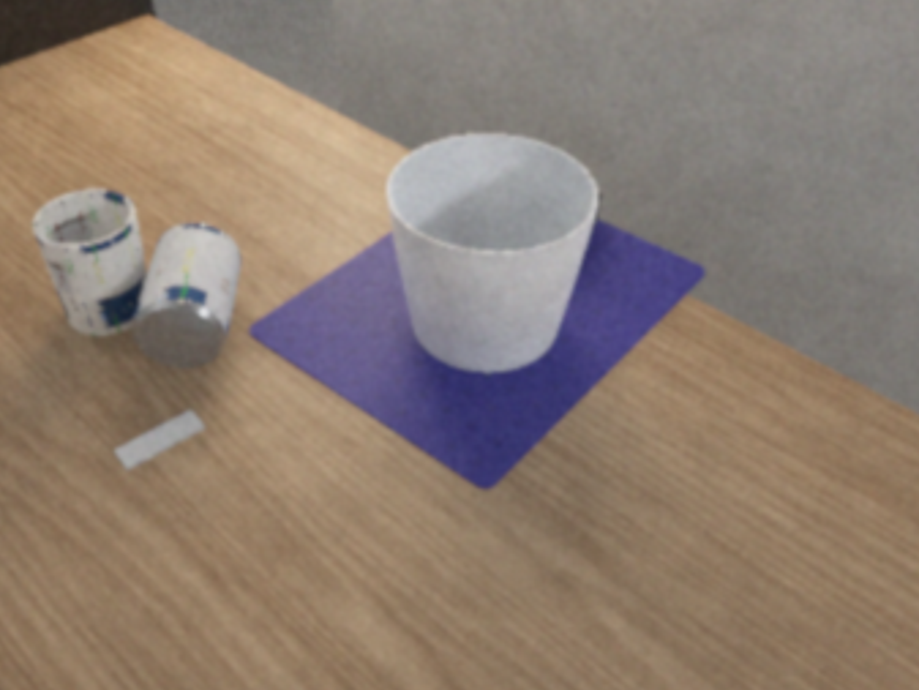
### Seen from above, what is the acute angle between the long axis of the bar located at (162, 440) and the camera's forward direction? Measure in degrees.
~48 deg

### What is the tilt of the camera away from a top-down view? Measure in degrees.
~47 deg

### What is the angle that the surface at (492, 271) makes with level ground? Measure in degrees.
~84 deg

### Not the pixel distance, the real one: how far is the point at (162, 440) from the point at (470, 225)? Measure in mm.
~320 mm

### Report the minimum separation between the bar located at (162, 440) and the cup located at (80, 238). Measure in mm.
~121 mm

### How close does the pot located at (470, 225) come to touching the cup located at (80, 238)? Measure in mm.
~214 mm

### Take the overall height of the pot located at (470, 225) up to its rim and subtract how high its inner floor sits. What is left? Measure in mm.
~135 mm

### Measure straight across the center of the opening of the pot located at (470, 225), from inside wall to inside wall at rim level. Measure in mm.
~160 mm

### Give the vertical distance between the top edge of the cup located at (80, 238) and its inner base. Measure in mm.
~97 mm

